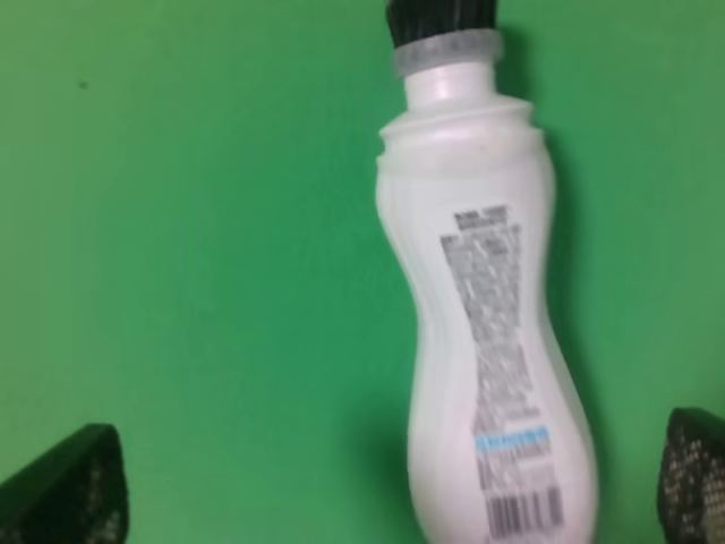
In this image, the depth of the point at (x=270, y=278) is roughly 19.6 centimeters.
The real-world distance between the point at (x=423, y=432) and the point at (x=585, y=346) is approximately 5.6 centimeters.
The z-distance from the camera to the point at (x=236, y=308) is 19.8 centimeters.
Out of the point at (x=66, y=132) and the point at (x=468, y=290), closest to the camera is the point at (x=468, y=290).
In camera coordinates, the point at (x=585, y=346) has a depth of 19.9 centimeters.
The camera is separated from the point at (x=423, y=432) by 17.8 centimeters.
